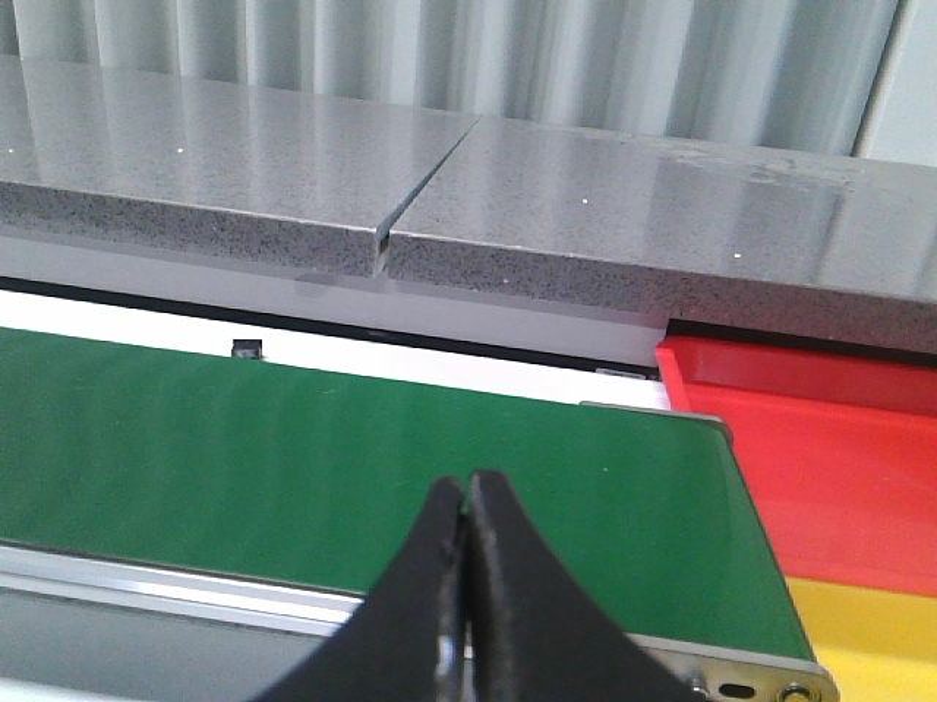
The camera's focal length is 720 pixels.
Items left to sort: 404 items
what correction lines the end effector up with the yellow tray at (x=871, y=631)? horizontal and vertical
Right 18.0 cm and down 17.1 cm

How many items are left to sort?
404 items

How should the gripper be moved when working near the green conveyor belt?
It should be lowered slowly and kept from scraping the belt or catching on its metal edges.

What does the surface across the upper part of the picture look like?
It is made of grey, speckled, stone-like slabs with a seam between them.

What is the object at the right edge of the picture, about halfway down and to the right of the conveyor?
It is a red, tray-like container with a raised rim.

